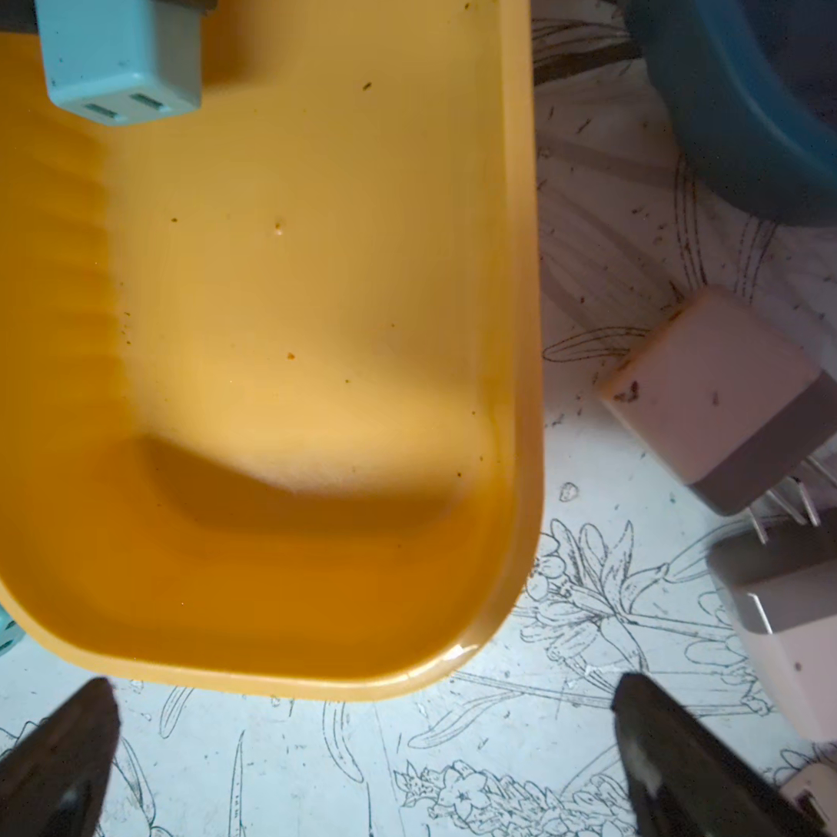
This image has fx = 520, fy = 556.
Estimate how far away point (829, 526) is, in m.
0.143
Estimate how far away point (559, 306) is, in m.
0.167
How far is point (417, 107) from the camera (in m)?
0.172
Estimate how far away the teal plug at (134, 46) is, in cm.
13.8
